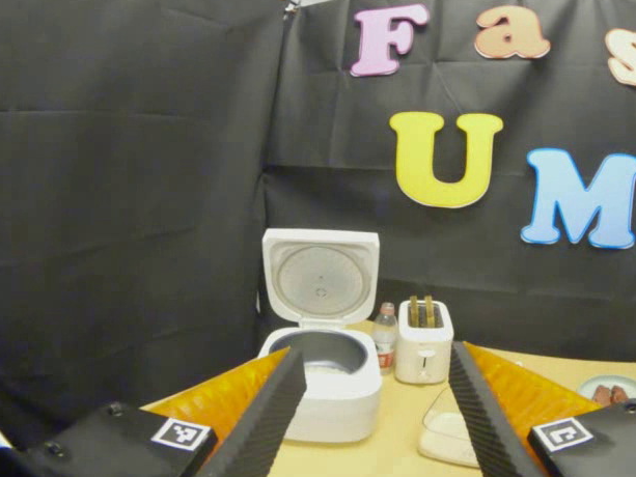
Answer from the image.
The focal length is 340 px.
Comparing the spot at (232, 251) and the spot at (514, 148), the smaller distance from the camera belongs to the spot at (514, 148).
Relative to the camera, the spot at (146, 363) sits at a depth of 0.980 m.
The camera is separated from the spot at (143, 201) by 0.949 m.
